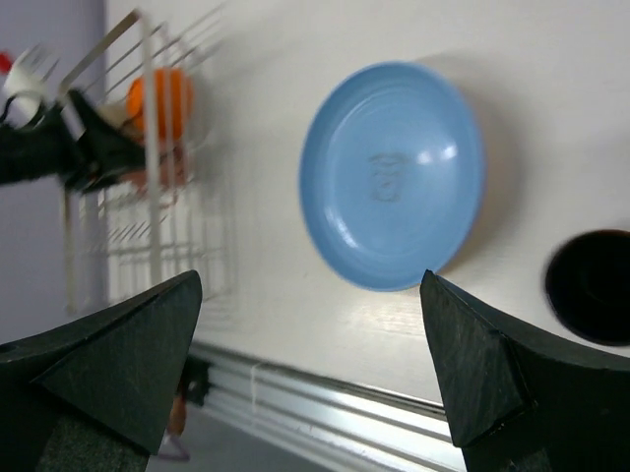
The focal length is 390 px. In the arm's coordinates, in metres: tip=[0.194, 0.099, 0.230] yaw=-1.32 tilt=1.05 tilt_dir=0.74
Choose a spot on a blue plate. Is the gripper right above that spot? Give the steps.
Blue plate: pixel (392, 169)
Going straight down, the gripper lands at: (489, 255)
Error right in the picture ~ -0.080 m
Error up in the picture ~ 0.076 m
Picture right, in the arm's axes = (cos(yaw), sin(yaw)) = (cos(-1.32), sin(-1.32)) = (0.248, -0.969)
Picture up, in the arm's axes = (-sin(yaw), cos(yaw)) = (0.969, 0.248)
Move = error right * picture right + error up * picture up = -0.080 * (0.248, -0.969) + 0.076 * (0.969, 0.248) = (0.054, 0.096) m
Goal = tip + move = (0.194, 0.099) + (0.054, 0.096) = (0.248, 0.195) m
Distance to move = sqrt(0.054**2 + 0.096**2) = 0.110 m
Lined up (within 0.02 m)? 0.110 >= 0.02, so no
